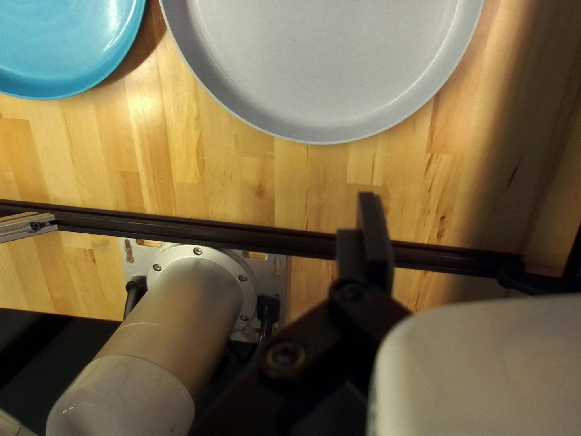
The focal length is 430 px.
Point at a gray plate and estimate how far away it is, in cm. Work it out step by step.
Position in the image: (322, 133)
Endpoints: (193, 72), (452, 72)
Size in pixels = 452 - 193 = 259 px
True size ~ 21.4 cm
Distance from the camera = focal length * true size / size in pixels = 430 * 21.4 / 259 = 35.5 cm
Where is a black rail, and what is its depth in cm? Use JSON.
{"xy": [266, 233], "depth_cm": 44.2}
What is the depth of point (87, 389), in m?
0.32
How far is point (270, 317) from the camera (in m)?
0.48
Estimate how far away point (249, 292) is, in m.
0.48
